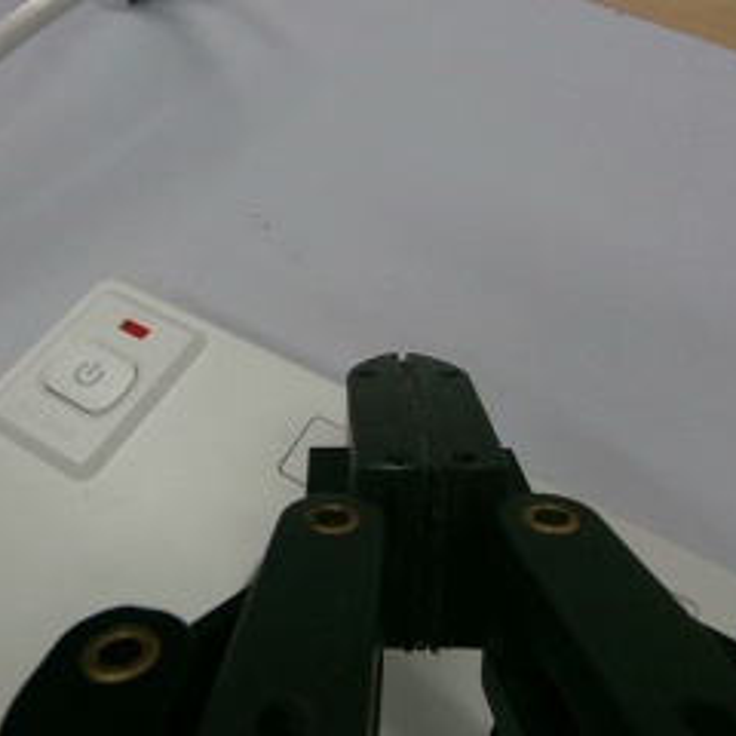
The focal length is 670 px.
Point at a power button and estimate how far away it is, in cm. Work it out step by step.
Position in the image: (90, 375)
Edges: (74, 402), (105, 349)
Size in the image = sqrt((105 - 74)**2 + (402 - 349)**2) = 61 px
Real size ~ 1.3 cm
Depth = focal length * real size / size in the image = 670 * 1.3 / 61 = 14.3 cm
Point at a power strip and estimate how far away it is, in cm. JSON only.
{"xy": [96, 498], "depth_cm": 12.0}
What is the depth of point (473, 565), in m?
0.078
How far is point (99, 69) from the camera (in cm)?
24.5
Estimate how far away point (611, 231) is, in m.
0.192
